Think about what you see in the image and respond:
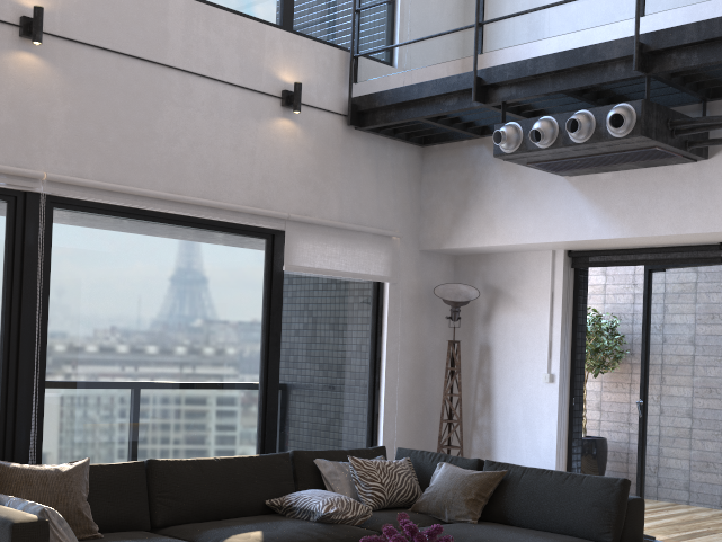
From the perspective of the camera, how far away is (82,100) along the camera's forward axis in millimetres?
5474

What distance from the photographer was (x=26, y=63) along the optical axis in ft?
17.3

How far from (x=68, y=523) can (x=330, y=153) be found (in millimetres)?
3101

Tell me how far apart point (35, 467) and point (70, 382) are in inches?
35.5

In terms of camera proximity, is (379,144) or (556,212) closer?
(556,212)

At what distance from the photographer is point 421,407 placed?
7224 mm

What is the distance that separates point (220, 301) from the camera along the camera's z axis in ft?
20.1

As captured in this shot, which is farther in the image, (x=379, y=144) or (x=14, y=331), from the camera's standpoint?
(x=379, y=144)

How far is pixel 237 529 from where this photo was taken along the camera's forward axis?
4.96 m

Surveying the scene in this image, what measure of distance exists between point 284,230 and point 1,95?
1930 mm

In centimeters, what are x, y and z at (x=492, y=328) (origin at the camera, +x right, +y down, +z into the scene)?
(95, 42, 719)

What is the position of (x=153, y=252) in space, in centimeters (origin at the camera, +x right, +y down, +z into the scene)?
(-119, -10, 583)

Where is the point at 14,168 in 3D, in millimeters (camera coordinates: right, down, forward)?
(-1740, -510, 5147)

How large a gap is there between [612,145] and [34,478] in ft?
11.1

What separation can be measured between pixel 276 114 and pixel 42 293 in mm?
1911

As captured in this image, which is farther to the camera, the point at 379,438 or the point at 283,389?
the point at 379,438

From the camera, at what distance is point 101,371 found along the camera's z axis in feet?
18.3

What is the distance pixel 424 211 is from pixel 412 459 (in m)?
1.96

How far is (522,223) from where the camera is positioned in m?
6.59

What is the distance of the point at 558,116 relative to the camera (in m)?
5.58

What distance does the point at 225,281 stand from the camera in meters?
6.17

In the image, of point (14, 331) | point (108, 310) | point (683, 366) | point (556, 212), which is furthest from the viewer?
point (683, 366)

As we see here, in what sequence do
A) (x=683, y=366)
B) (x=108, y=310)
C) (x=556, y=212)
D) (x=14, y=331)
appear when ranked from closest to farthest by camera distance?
1. (x=14, y=331)
2. (x=108, y=310)
3. (x=556, y=212)
4. (x=683, y=366)
